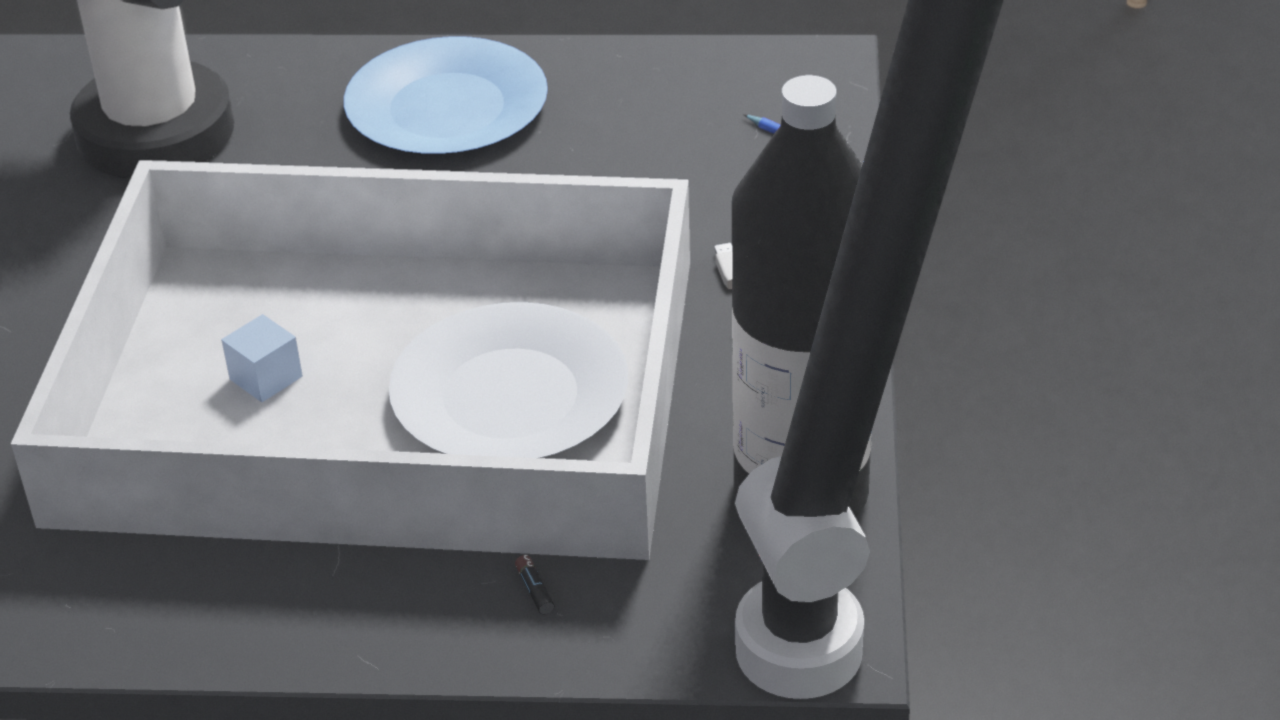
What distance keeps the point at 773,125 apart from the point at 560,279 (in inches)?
9.48

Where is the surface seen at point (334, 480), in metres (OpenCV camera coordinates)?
(-0.190, 0.075, 1.398)

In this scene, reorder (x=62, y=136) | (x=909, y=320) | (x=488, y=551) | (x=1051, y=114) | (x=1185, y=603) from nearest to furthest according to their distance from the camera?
(x=488, y=551) → (x=62, y=136) → (x=1185, y=603) → (x=909, y=320) → (x=1051, y=114)

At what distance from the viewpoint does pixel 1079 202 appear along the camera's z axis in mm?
2863

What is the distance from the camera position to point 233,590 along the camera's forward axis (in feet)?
4.621

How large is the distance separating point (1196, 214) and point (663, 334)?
1.543 m

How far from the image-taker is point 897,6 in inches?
126.88

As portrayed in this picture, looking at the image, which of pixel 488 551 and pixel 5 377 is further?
pixel 5 377

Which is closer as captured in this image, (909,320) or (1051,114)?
(909,320)

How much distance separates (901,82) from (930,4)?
0.045 m

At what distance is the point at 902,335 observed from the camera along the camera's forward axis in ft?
8.790

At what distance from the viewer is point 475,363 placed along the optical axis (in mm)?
1553

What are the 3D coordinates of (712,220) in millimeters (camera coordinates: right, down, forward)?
(54, -104, 1677)

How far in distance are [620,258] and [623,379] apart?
14.4 centimetres

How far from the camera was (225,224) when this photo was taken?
164.9cm

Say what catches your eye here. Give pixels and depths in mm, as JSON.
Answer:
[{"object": "plate", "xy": [445, 94], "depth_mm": 1807}]

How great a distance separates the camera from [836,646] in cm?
131.1

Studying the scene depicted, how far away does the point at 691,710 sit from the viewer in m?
1.333
